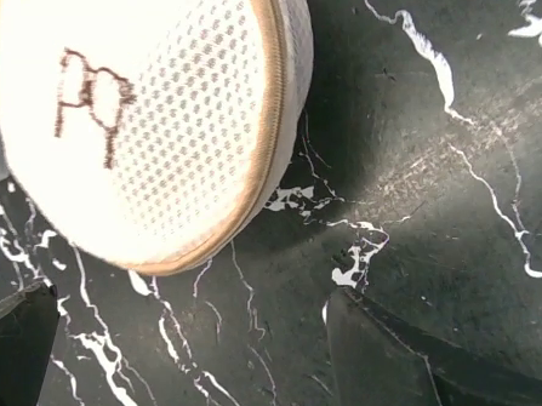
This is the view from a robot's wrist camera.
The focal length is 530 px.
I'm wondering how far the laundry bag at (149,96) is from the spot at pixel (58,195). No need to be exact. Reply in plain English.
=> The spot at pixel (58,195) and the laundry bag at (149,96) are 8 centimeters apart.
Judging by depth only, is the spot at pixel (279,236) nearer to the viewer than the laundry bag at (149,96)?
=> No
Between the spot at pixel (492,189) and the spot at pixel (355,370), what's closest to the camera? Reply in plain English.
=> Looking at the spot at pixel (492,189) and the spot at pixel (355,370), the camera sits closer to the spot at pixel (355,370).
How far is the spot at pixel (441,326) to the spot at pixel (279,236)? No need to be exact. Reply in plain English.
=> distance from the spot at pixel (441,326) to the spot at pixel (279,236) is roughly 9 centimeters
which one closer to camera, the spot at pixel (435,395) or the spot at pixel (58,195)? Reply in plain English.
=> From the camera's viewpoint, the closer of the spot at pixel (435,395) and the spot at pixel (58,195) is the spot at pixel (435,395).
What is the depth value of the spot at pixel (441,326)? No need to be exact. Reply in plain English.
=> As far as I can tell, the spot at pixel (441,326) is 24 centimeters from the camera.
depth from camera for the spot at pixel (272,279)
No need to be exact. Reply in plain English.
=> The spot at pixel (272,279) has a depth from the camera of 28 centimeters.
